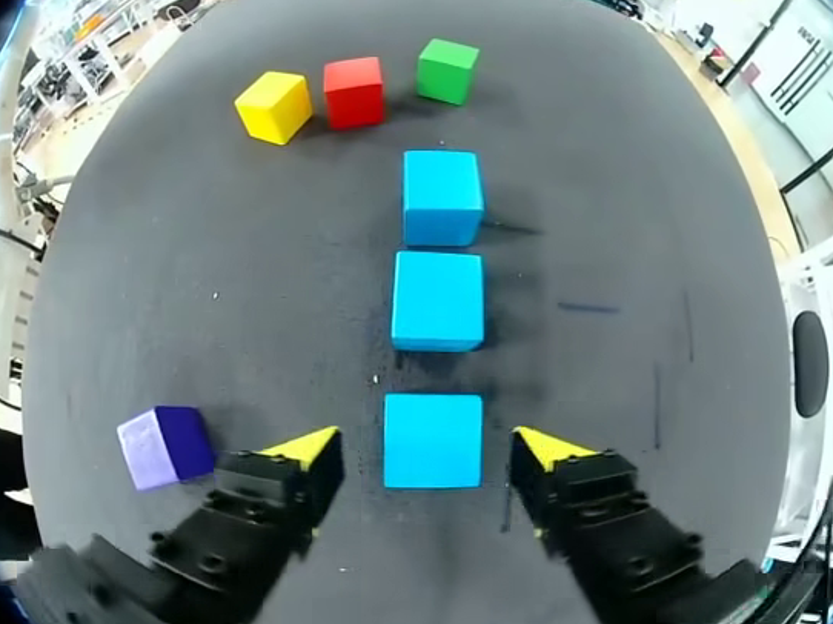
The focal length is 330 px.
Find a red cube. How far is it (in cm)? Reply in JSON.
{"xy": [354, 92], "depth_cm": 13.2}
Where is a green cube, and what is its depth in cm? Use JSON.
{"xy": [448, 71], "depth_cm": 14.5}
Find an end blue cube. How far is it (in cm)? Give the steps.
Position in the image: (432, 440)
Edge pixels: (384, 441), (483, 441)
Apparent size = 483 − 384 = 99 px
True size ≈ 3.0 cm
Depth = focal length × true size ÷ apparent size = 330 × 3.0 ÷ 99 = 10.0 cm
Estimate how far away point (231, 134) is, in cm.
14.8
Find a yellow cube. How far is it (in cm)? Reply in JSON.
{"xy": [272, 108], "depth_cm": 12.3}
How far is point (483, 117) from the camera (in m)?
0.167
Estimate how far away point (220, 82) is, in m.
0.161
